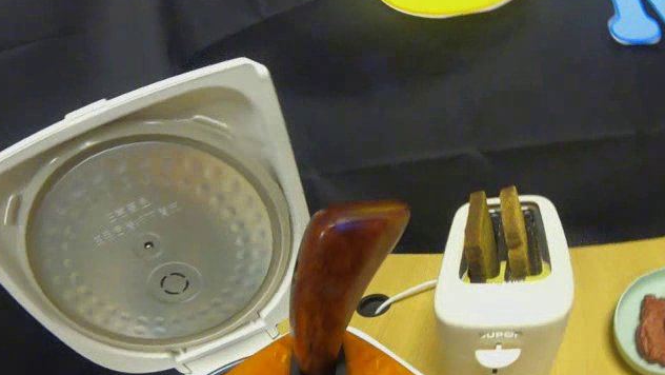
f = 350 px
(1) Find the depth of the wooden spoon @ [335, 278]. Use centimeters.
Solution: 8.9
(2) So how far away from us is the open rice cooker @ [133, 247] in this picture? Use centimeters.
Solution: 20.0
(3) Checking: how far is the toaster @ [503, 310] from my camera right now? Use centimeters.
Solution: 21.9
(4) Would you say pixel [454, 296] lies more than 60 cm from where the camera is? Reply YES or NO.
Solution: NO
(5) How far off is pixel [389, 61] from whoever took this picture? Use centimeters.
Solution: 54.5
